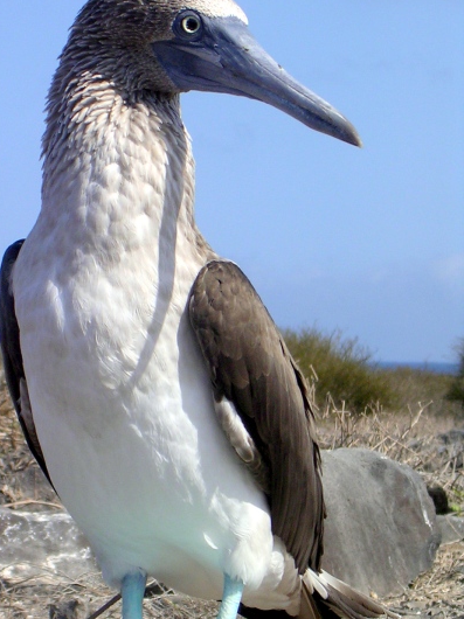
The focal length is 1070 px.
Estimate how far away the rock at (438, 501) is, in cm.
735.9
